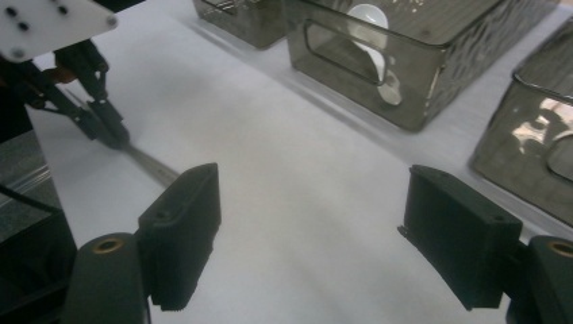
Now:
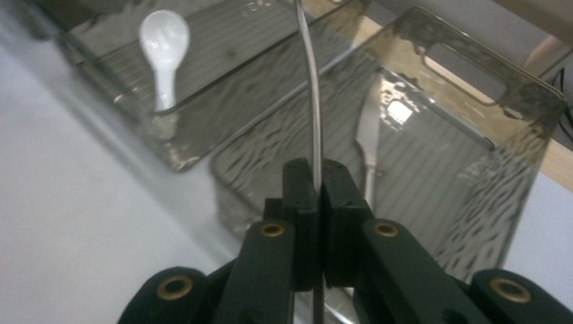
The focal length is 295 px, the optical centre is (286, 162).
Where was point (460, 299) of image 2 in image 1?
on the gripper
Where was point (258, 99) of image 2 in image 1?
[486, 55]
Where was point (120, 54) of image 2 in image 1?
[326, 49]
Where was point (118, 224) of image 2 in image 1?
[370, 178]
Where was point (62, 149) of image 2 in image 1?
[302, 122]
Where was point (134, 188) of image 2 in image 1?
[374, 148]
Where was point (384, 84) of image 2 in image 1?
out of view
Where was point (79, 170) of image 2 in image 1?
[321, 137]
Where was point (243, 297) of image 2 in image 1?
on the gripper
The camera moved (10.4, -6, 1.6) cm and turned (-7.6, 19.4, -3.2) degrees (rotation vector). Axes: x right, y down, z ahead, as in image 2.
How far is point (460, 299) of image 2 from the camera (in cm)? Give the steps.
In image 1: it moves with the camera, so can't triangulate
Estimated depth: about 5.0 cm
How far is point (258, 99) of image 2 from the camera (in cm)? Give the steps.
In image 1: (486, 55)
Lens distortion: small
Without the rotation = (486, 55) rotated by (7.6, -19.4, 3.2) degrees = (375, 36)
Disparity in x = 375 - 258 = 117 px
Pixels from centre = 375 - 286 = 89 px
Depth = (focal length * move right - pixels from centre * move ahead) / disparity = (295 * 10.4 - 89 * 1.6) / 117 = (3068 - 142.4) / 117 = 2925.6 / 117 = 25.0 cm
